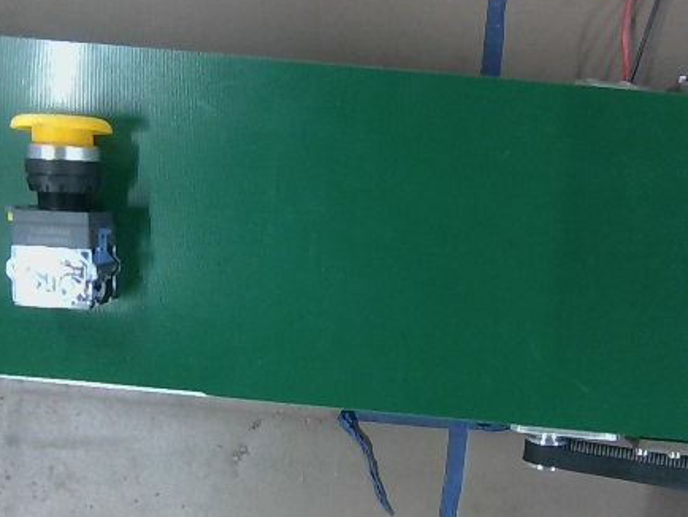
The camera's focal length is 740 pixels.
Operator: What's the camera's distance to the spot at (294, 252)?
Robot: ~0.330 metres.
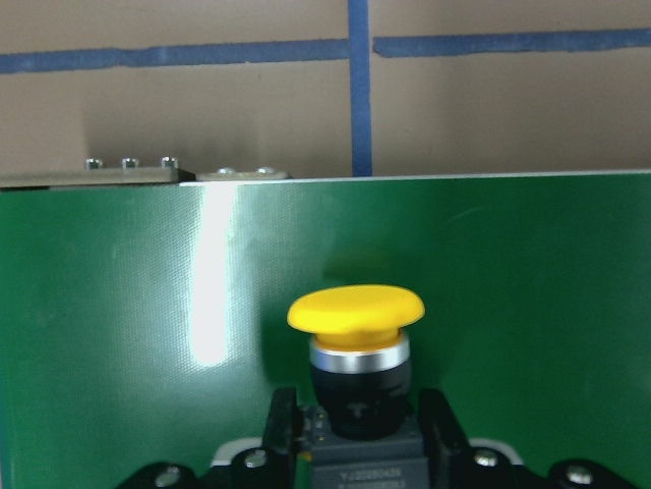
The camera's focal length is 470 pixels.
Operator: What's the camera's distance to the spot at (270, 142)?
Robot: ~0.238 metres.
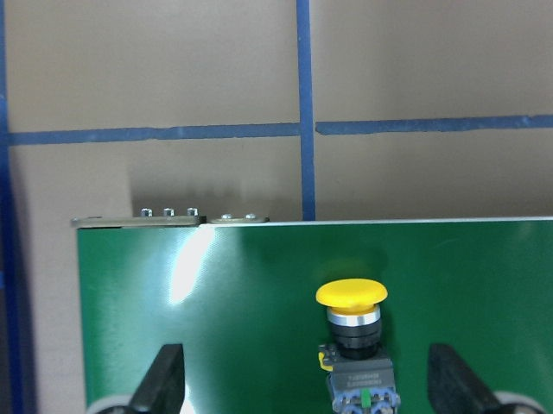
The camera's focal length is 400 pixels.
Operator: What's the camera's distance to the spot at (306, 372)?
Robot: ~0.245 metres.
